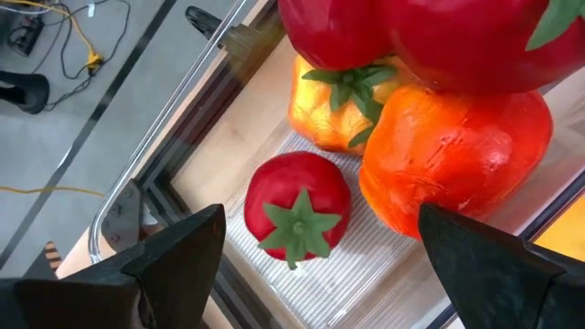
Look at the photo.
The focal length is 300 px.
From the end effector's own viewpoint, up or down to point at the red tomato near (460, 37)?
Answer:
up
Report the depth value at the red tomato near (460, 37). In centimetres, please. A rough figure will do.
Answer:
roughly 8 cm
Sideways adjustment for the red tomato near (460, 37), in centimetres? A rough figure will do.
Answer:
right 3 cm
